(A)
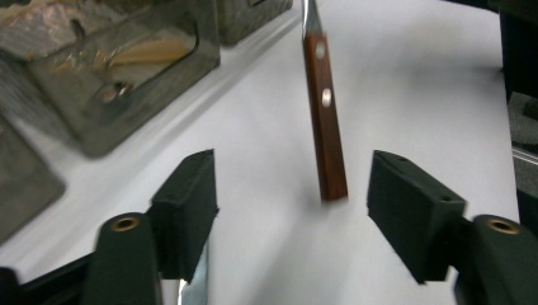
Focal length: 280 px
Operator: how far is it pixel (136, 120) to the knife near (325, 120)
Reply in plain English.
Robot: It's about 14.2 cm.
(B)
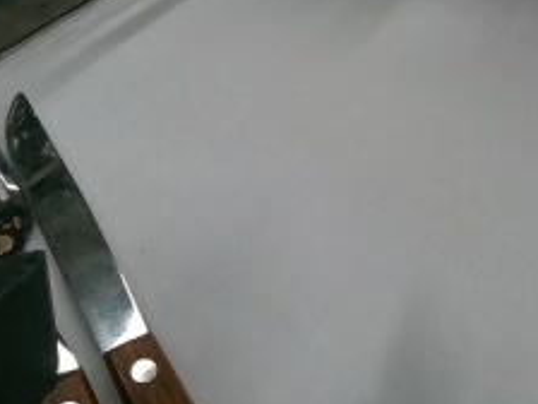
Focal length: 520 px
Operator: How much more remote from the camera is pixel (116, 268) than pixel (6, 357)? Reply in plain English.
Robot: Looks like 7.3 cm.
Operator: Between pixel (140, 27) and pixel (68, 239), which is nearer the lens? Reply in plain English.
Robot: Pixel (68, 239) is nearer the lens.
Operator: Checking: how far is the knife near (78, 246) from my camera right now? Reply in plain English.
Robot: About 14.5 cm from the camera.
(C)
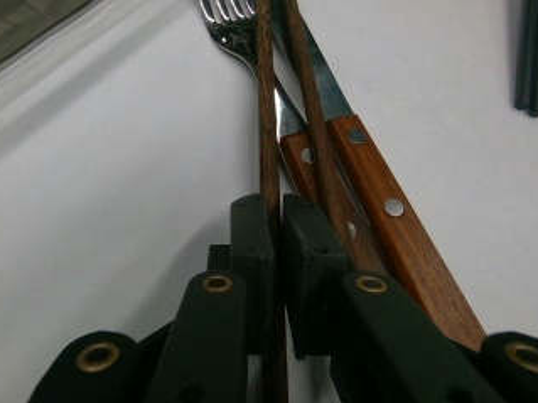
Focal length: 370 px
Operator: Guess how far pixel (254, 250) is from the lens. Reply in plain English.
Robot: It's roughly 7.7 cm from the lens.
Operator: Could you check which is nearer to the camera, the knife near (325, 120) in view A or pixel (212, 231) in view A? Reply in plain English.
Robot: Going with the knife near (325, 120) in view A.
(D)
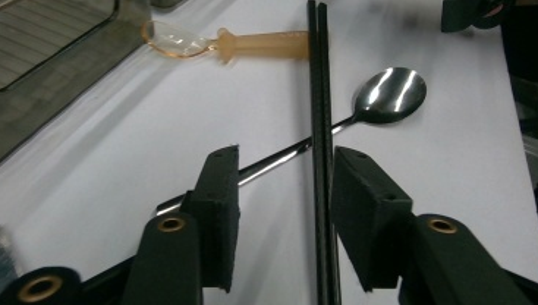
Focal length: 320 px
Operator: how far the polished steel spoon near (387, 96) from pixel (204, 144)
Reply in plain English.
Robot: About 11.9 cm, straight-line.
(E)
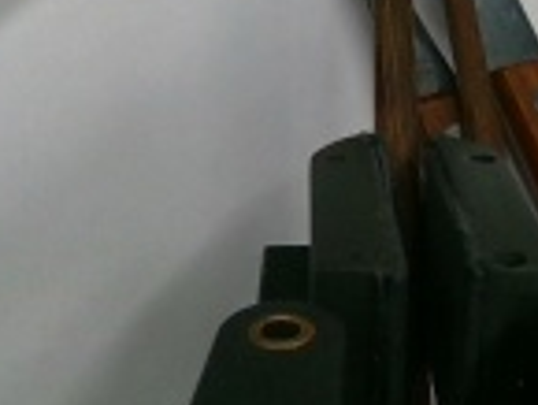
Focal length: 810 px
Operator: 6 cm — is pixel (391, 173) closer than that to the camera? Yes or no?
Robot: no
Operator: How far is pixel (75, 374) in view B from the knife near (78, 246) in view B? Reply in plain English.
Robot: About 4.0 cm.
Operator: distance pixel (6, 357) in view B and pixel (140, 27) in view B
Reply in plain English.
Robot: 19.0 cm
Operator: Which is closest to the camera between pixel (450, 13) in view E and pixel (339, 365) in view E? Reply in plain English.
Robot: pixel (339, 365) in view E
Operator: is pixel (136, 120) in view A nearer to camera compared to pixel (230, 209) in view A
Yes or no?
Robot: no
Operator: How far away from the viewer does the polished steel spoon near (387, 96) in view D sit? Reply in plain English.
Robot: Estimated at 20.4 cm.
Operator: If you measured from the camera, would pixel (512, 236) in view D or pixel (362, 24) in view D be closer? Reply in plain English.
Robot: Looks like pixel (512, 236) in view D.
